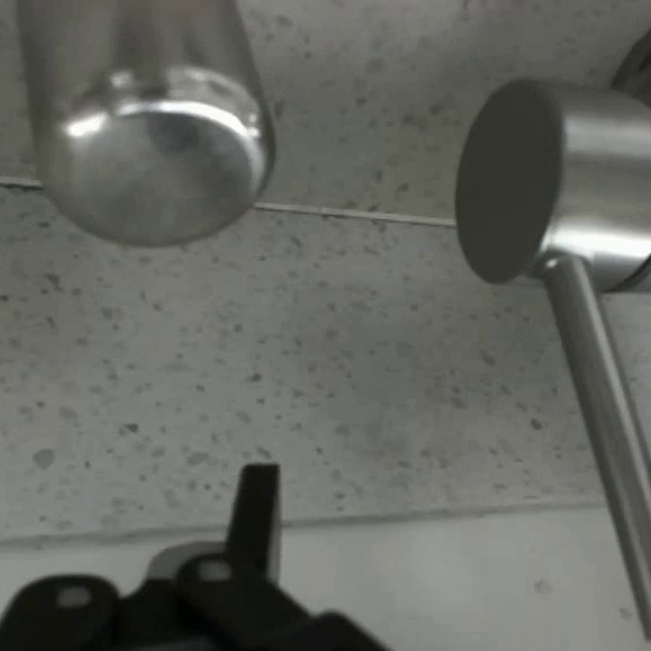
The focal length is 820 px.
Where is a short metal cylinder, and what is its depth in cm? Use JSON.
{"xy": [152, 146], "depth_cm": 14.3}
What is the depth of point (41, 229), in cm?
21.7
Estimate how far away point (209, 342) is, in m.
0.216
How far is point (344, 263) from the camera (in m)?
0.249
